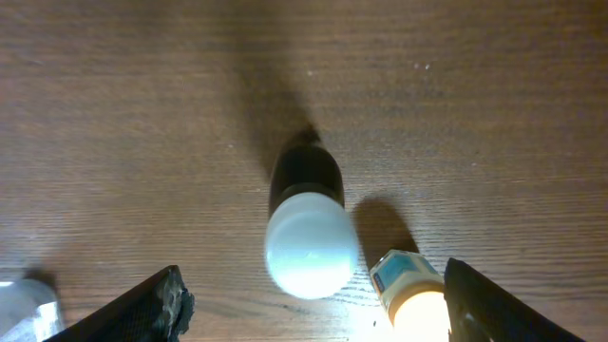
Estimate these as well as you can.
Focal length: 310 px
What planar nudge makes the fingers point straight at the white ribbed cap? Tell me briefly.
Correction is 0.003m right and 0.013m up.
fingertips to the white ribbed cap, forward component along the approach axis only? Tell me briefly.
Looks like 0.006m.
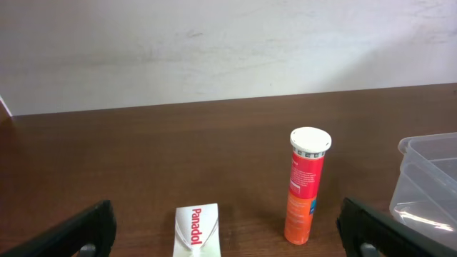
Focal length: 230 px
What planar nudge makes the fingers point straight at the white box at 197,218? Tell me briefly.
Correction is 0.035m left and 0.134m down.
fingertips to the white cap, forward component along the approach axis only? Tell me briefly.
Looks like 0.105m.
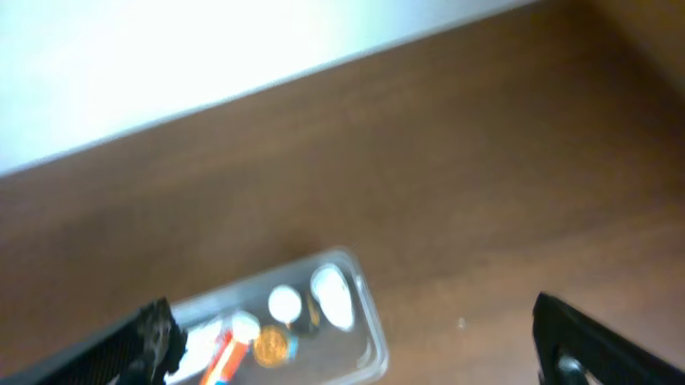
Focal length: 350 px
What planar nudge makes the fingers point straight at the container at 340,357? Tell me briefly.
Correction is 0.000m right and 0.297m down.
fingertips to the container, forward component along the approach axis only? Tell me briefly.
Looks like 0.234m.
